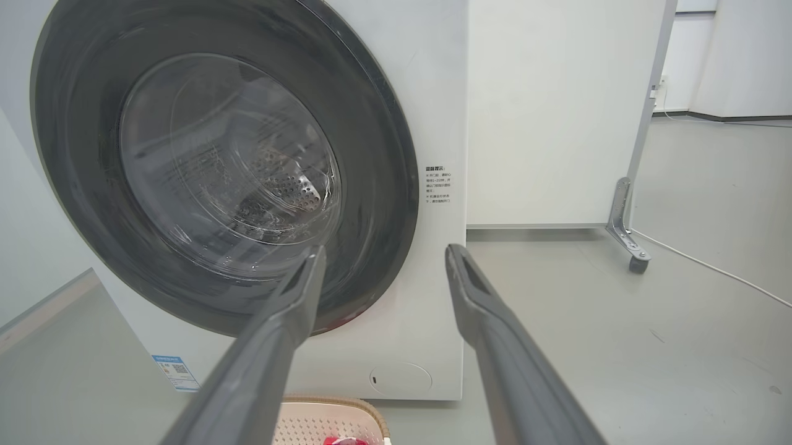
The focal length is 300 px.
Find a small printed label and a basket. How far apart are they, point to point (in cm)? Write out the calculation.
Small printed label: at (438, 193), depth ≈ 39.9 cm
Basket: at (317, 418), depth ≈ 51.1 cm
Offset in the image plane ≈ 40.9 cm
Depth offset = 51.1 − 39.9 = 11.2 cm
Total distance = √(offset in the image plane² + depth offset²) = √(40.9² + 11.2²) = 42.4 cm
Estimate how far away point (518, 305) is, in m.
0.87
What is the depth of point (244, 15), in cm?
30.9
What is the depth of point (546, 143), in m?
0.95
